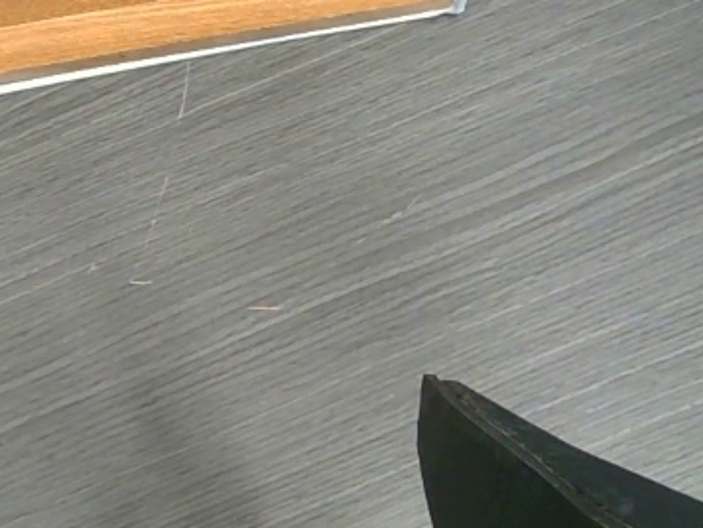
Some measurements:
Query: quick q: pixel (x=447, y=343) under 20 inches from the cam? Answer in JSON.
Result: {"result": true}
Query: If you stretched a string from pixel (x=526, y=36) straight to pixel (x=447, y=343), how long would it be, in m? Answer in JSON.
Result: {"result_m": 0.127}
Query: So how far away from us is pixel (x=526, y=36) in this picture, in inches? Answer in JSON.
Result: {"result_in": 13.9}
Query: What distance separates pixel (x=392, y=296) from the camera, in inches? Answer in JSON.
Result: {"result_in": 12.5}
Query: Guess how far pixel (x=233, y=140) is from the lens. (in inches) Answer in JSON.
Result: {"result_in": 13.0}
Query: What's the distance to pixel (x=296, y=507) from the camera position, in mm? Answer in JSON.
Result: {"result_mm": 292}
